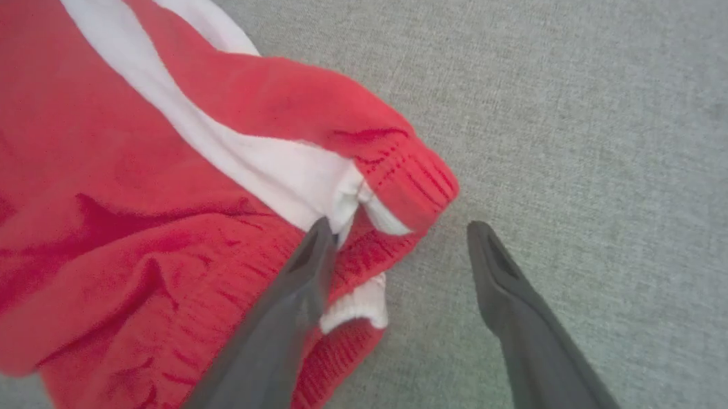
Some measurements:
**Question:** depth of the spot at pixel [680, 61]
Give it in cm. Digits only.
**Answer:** 12.3

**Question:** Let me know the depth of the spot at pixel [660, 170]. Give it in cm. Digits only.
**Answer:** 11.0

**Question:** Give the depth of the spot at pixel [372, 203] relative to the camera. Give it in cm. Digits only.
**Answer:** 9.2

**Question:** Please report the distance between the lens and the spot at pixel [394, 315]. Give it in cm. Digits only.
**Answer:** 11.1

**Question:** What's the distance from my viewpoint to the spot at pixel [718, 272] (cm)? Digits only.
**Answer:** 9.7

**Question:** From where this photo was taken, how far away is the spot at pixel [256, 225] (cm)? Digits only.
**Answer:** 11.2

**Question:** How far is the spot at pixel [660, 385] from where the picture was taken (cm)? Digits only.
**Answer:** 9.1

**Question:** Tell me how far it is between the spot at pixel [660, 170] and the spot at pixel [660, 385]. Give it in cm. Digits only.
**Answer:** 6.9

